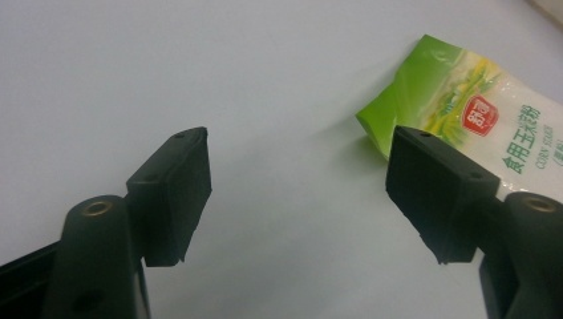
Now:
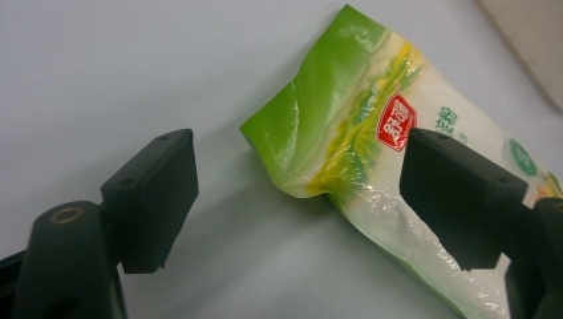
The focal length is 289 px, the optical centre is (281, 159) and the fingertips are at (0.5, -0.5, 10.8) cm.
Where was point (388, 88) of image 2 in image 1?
[469, 90]
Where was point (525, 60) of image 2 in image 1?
out of view
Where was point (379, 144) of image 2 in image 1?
[464, 129]
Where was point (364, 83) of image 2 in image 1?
[447, 87]
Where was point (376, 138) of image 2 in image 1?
[461, 125]
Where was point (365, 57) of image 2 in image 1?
[446, 70]
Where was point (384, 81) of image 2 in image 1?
[464, 85]
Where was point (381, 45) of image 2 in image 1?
[459, 61]
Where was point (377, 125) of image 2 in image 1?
[462, 116]
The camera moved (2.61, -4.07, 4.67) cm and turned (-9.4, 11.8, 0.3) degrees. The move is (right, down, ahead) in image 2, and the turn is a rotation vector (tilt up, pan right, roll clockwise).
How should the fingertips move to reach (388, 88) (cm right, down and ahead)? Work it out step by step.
Match in image 1: (469, 90)
Lens distortion: small
With the camera's turn undone = (469, 90) rotated by (9.4, -11.8, -0.3) degrees = (400, 47)
Shift in y = 47 − 88 = -41 px
Pixels from centre = 47 − 159 = -112 px
Depth = (focal length × move down − pixels from centre × move ahead) ÷ shift = (289 × (-4.07) − (-112) × 4.67) ÷ (-41) = (-1176.23 − (-523.04)) ÷ (-41) = -653.19 ÷ (-41) = 15.9 cm
Right of the camera = (x − centre x) × depth ÷ focal length = (388 − 281) × 15.9 ÷ 289 = 5.9 cm
Down from the camera = (y − centre y) × depth ÷ focal length = (88 − 159) × 15.9 ÷ 289 = -3.9 cm
Offset = (right, down, depth) − fingertips = (5.9, -3.9, 15.9) − (0.5, -0.5, 10.8) = (5.4, -3.4, 5.1) cm
Between the fingers? no
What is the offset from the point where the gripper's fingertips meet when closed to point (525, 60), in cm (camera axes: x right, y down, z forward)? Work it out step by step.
Match in image 1: out of view, so can't triangulate
Depth ≈ 24.5 cm
Right of the camera ≈ 20.9 cm
Down from the camera ≈ -8.5 cm
Offset = (right, down, depth) − fingertips = (20.9, -8.5, 24.5) − (0.5, -0.5, 10.8) = (20.4, -8.0, 13.7) cm
Between the fingers? no
